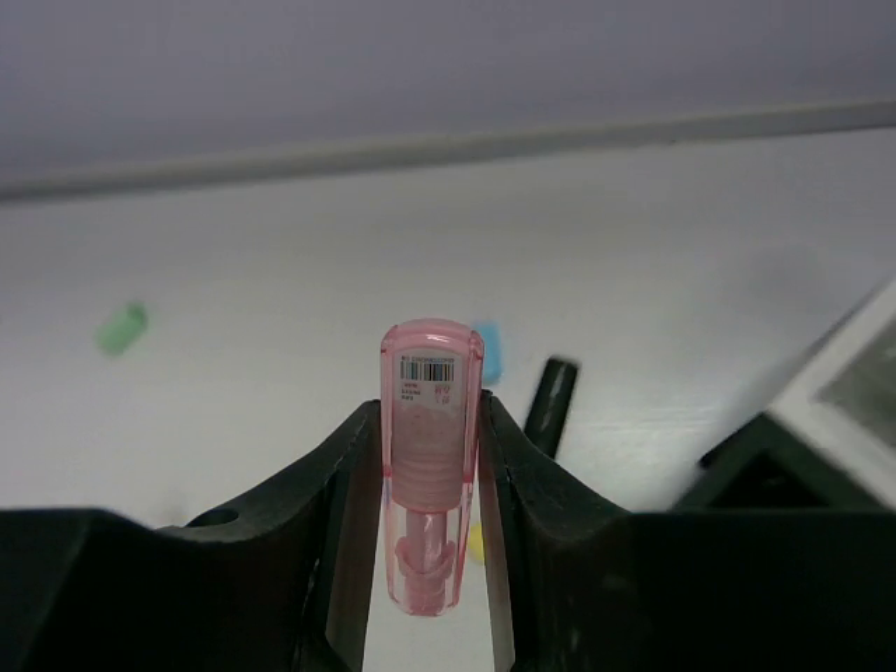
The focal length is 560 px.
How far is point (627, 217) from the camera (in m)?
0.435
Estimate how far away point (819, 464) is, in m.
0.228
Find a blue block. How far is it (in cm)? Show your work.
Pixel: (493, 339)
Edges: (485, 322), (496, 382)
Apparent size = sqrt((496 - 485)^2 + (382 - 322)^2) = 61 px
Real size ≈ 4.6 cm
Depth = focal length * real size / apparent size = 560 * 4.6 / 61 = 42.2 cm
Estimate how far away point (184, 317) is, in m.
0.479
